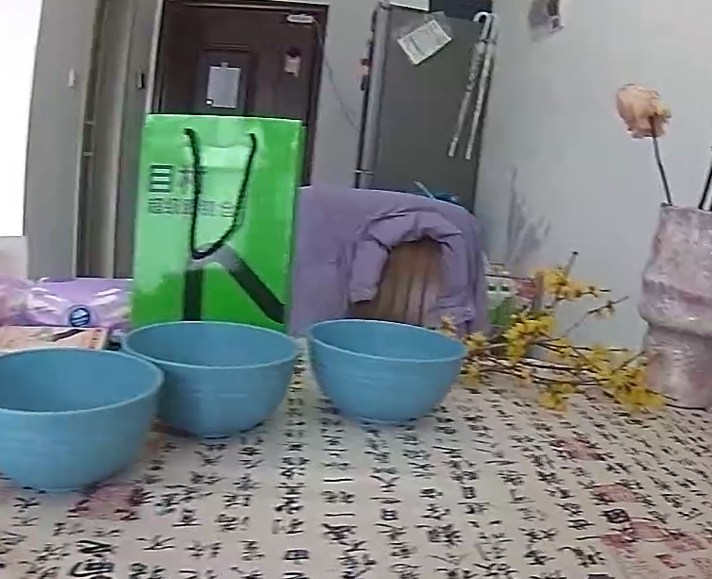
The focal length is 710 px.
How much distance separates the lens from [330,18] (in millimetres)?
4759

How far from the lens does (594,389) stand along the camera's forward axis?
80.5cm

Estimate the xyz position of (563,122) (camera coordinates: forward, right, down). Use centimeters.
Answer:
(227.1, 68.8, -57.9)

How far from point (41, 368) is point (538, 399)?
0.51 metres

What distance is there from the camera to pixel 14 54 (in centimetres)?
257.9

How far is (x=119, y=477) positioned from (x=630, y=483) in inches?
15.85

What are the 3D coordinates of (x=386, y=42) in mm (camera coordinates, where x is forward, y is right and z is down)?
(3175, 142, -1167)

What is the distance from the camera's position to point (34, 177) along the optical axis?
9.268 ft

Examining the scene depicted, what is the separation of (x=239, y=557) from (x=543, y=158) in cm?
225.8

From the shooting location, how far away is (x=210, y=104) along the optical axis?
4856 millimetres

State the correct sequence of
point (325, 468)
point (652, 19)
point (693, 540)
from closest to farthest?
point (693, 540) → point (325, 468) → point (652, 19)

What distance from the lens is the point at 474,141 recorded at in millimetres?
3274

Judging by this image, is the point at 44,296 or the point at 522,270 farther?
the point at 522,270

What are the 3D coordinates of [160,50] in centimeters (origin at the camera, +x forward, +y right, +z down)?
(474.2, -137.5, -174.9)

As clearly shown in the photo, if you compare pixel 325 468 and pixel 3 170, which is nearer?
pixel 325 468

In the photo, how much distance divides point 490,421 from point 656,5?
4.747ft

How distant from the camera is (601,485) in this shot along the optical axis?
0.53 m

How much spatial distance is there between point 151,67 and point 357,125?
59.03 inches

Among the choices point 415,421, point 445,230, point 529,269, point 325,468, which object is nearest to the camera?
point 325,468

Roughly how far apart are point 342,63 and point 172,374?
4.62 meters

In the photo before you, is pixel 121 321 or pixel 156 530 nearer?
pixel 156 530

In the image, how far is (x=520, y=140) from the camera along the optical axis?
2.69 m

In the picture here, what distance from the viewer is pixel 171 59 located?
187.45 inches
